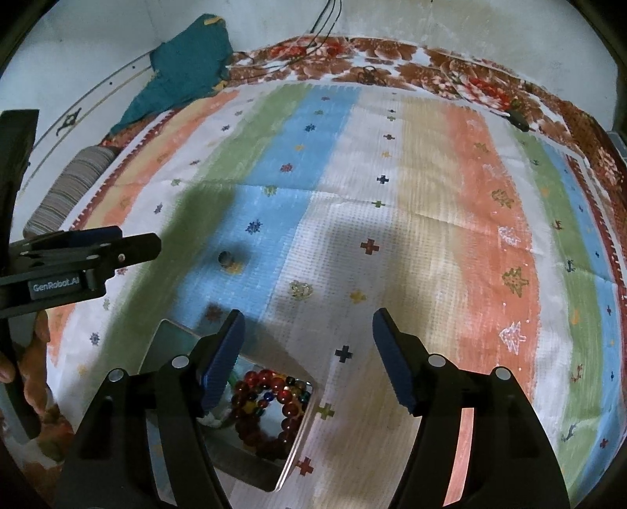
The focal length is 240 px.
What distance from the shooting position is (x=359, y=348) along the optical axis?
8.03 inches

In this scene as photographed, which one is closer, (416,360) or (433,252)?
(416,360)

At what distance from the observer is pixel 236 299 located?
0.24m

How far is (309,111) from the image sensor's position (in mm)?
425

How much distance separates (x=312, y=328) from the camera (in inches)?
8.67

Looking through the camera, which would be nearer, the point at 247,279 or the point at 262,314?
the point at 262,314

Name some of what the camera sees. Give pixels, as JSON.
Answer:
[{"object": "shallow metal tin", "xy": [292, 464]}]

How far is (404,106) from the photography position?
415 millimetres

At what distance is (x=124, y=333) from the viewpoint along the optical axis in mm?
225

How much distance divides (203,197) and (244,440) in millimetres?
319

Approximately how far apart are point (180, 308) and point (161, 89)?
80.0cm

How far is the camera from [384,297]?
22.4 centimetres

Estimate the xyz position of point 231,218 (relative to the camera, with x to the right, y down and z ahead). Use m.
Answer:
(-0.106, -0.049, 0.302)

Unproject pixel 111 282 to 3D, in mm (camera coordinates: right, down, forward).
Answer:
(-301, 41, 267)

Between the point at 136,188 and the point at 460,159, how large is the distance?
1.963ft

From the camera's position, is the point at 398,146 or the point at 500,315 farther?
the point at 398,146

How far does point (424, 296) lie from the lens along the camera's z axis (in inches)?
8.67

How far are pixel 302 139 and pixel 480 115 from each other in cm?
43.4
